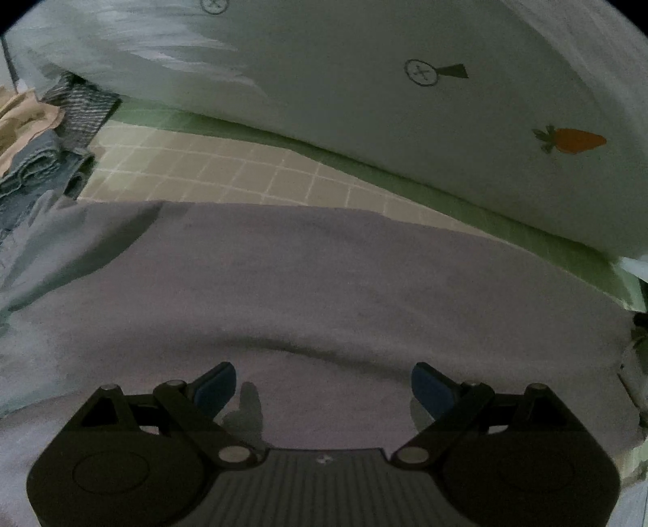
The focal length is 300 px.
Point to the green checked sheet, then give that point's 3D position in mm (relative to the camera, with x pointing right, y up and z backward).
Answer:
(259, 170), at (-64, 128, -284)

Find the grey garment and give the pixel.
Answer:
(324, 292)

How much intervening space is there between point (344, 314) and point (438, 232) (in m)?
0.139

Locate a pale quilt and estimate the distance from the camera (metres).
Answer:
(365,101), 0.224 metres

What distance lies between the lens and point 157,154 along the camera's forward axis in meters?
0.280

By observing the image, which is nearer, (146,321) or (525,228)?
(146,321)

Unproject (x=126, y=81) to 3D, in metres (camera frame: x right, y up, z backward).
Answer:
(-0.251, 0.274, -0.251)

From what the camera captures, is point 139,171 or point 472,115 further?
point 139,171

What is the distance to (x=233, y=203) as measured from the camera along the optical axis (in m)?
0.259

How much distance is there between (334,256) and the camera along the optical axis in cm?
24.9

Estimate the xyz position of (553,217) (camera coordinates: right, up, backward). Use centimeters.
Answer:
(26.9, 9.2, -27.1)

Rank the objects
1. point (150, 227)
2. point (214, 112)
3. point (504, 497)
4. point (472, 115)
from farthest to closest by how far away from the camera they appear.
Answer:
point (214, 112) → point (150, 227) → point (472, 115) → point (504, 497)

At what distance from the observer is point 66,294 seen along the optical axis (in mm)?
191

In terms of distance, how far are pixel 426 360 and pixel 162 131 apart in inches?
15.30

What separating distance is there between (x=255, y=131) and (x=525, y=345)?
0.372m

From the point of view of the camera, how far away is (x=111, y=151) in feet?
0.906

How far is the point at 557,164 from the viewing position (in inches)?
7.83

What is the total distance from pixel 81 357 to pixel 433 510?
242 mm

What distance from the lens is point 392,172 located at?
0.304m

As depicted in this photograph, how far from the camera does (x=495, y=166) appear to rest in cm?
23.8
